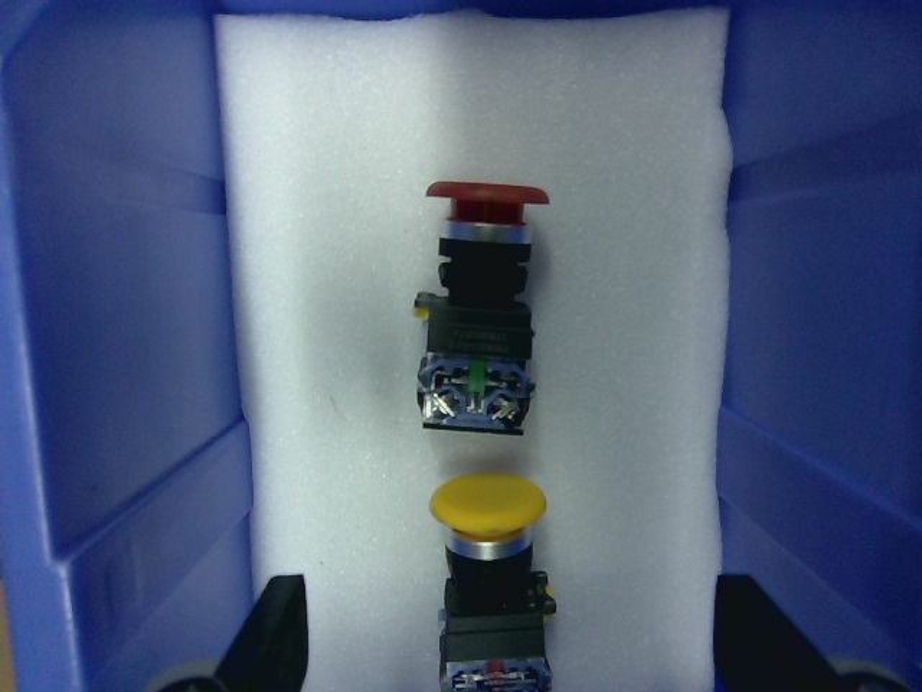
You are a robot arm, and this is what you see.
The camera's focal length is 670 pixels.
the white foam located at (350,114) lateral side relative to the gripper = left
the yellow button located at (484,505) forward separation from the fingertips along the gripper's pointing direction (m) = 0.059
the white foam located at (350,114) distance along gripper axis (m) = 0.078
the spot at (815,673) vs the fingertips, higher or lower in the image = lower
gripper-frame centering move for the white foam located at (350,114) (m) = 0.051 to the left, then 0.128 up
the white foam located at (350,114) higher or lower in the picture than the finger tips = higher
